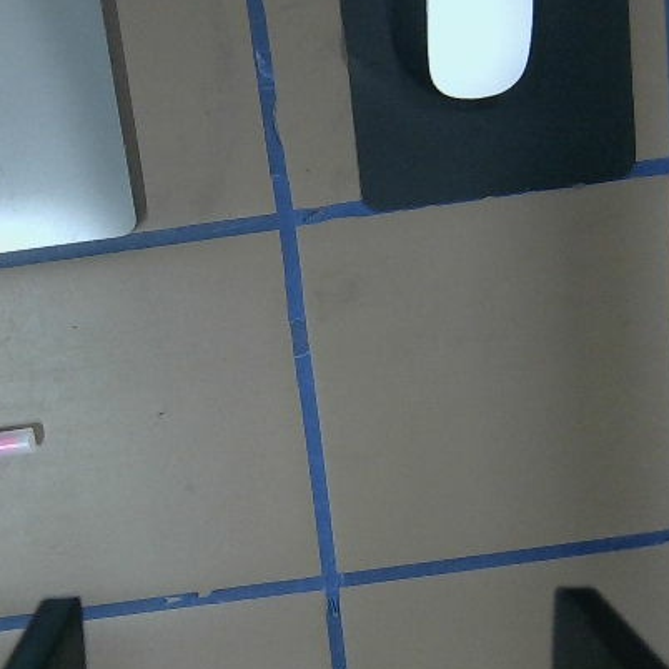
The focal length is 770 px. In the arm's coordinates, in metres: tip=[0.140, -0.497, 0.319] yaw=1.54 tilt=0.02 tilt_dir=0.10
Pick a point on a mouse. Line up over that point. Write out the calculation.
Mouse: at (480, 15)
Going straight down, the gripper lands at: (276, 360)
Gap right in the picture ≈ 0.113 m
Gap up in the picture ≈ 0.192 m
Picture right, in the arm's axes = (cos(yaw), sin(yaw)) = (cos(1.54), sin(1.54)) = (0.031, 1.000)
Picture up, in the arm's axes = (-sin(yaw), cos(yaw)) = (-1.000, 0.031)
Move = gap right * picture right + gap up * picture up = 0.113 * (0.031, 1.000) + 0.192 * (-1.000, 0.031) = (-0.188, 0.119) m
New position = tip + move = (0.140, -0.497) + (-0.188, 0.119) = (-0.048, -0.378) m
Distance to move = sqrt((-0.188)^2 + 0.119^2) = 0.222 m
Lined up before moving (within 0.02 m)? 0.222 >= 0.02, so no
